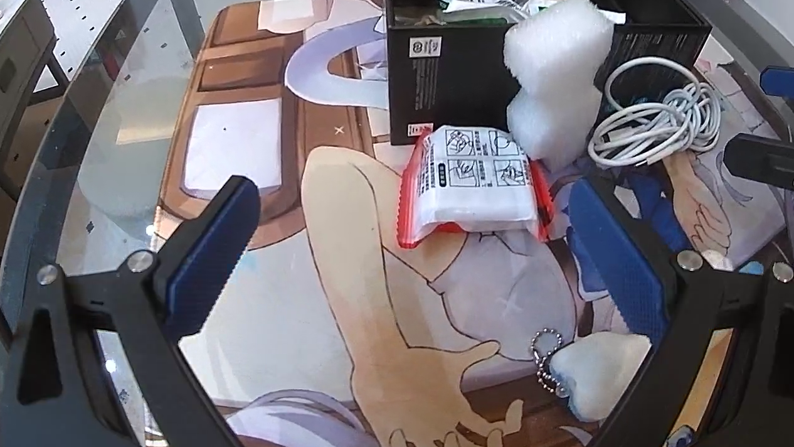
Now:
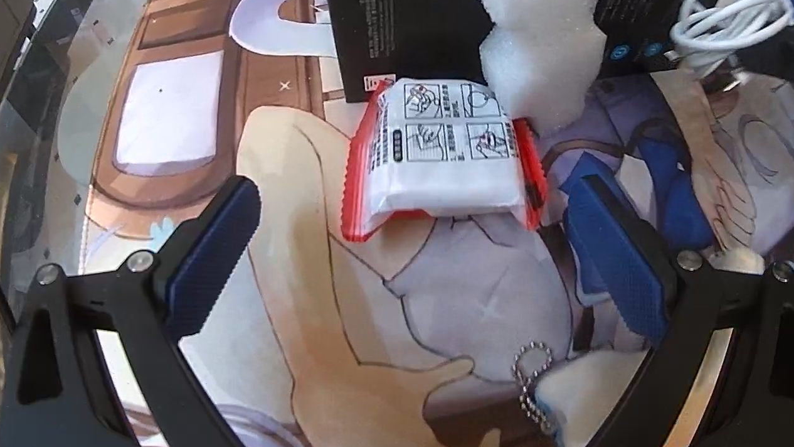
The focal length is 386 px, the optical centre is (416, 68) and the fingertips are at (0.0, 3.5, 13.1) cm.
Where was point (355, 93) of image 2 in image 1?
[400, 137]
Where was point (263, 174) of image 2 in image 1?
[324, 200]
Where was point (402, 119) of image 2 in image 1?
[445, 156]
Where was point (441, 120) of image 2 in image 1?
[474, 157]
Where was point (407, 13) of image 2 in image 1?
[447, 76]
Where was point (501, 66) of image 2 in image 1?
[524, 122]
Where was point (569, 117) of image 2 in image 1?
[573, 157]
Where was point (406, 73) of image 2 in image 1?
[443, 121]
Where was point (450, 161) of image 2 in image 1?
[482, 187]
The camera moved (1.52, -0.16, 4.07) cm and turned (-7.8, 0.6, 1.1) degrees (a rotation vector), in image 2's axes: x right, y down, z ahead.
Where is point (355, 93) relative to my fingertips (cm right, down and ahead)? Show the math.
Match in image 1: (400, 137)
Lens distortion: small
Without the rotation = (400, 137) rotated by (7.8, -0.6, -1.1) degrees = (397, 84)
Disparity in x = 397 - 355 = 42 px
Pixels from centre = 397 - 416 = -19 px
Depth = (focal length * move right - pixels from centre * move ahead) / disparity = (386 * 1.52 - (-19) * 4.07) / 42 = (586.72 - (-77.33)) / 42 = 664.05 / 42 = 15.8 cm
Right of the camera = (x - centre x) * depth / focal length = (355 - 416) * 15.8 / 386 = -2.5 cm
Down from the camera = (y - centre y) * depth / focal length = (93 - 68) * 15.8 / 386 = 1.0 cm
From the fingertips = (right, down, depth) - fingertips = (-2.5, 1.0, 15.8) - (0.0, 3.5, 13.1) = (-2.5, -2.5, 2.7) cm
Between the fingers? no
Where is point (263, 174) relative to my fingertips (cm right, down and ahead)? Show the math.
Match in image 1: (324, 200)
Lens distortion: too large to triangulate
Depth ≈ 13.7 cm
Right of the camera ≈ -5.9 cm
Down from the camera ≈ 4.1 cm
From the fingertips = (right, down, depth) - fingertips = (-5.9, 4.1, 13.7) - (0.0, 3.5, 13.1) = (-5.9, 0.6, 0.6) cm
Between the fingers? no
